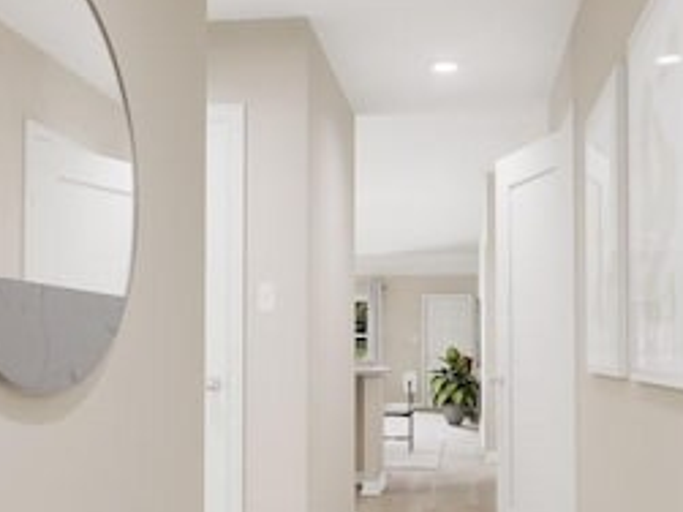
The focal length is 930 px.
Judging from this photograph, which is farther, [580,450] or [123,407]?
[580,450]

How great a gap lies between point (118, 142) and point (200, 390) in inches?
35.7

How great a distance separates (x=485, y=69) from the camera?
480 centimetres

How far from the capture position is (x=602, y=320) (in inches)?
119

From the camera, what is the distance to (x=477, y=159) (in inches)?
284

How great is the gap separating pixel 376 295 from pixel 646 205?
12992 millimetres

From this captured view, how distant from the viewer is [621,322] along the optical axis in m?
2.70

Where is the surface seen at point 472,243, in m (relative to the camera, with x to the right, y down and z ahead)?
(1.77, -0.15, 12.50)

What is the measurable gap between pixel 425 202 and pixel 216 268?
5372 millimetres

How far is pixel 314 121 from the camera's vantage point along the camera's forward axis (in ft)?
13.6

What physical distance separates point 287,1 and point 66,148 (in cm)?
216

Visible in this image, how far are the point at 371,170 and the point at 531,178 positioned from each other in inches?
122

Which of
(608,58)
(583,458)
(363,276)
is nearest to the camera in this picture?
(608,58)

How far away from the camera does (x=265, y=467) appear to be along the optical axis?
3803 millimetres

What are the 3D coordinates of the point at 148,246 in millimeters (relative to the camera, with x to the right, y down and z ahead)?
(-469, -20, 2284)

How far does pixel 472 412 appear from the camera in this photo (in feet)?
39.0

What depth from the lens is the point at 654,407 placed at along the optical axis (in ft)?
7.46

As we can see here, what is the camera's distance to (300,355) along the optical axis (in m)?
3.83

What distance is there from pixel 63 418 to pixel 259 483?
83.1 inches

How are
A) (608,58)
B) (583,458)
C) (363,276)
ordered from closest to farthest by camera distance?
1. (608,58)
2. (583,458)
3. (363,276)

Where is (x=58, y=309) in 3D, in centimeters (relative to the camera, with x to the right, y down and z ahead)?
(-52, 10, 174)

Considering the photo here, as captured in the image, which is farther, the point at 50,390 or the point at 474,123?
the point at 474,123

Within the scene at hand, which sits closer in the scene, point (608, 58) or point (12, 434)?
point (12, 434)
